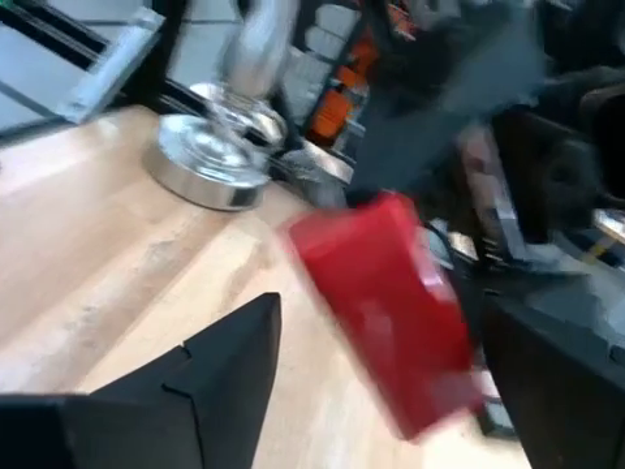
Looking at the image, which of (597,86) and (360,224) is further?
(597,86)

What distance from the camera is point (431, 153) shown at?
0.105 meters

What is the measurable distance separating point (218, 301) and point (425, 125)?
0.857 feet

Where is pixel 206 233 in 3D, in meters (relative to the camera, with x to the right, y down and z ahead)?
(-0.096, -0.001, 0.389)

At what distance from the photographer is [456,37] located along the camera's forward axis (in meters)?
0.125

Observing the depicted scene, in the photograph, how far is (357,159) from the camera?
0.342 ft

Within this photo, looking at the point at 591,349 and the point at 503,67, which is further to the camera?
the point at 503,67

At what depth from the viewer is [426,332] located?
90mm

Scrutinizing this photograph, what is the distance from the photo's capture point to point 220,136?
1.380 feet

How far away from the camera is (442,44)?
128mm

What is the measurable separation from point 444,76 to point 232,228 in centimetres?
31.9

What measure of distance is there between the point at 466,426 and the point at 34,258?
0.355 m

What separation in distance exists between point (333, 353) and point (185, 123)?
0.914 ft

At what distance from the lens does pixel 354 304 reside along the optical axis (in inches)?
3.48

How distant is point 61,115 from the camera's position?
1.375 ft

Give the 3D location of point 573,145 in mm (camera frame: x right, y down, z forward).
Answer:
(94, -32, 145)

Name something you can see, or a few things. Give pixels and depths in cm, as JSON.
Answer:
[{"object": "block", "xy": [395, 319], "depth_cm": 8.9}]

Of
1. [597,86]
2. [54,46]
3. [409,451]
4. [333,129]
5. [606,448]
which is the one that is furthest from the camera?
[333,129]
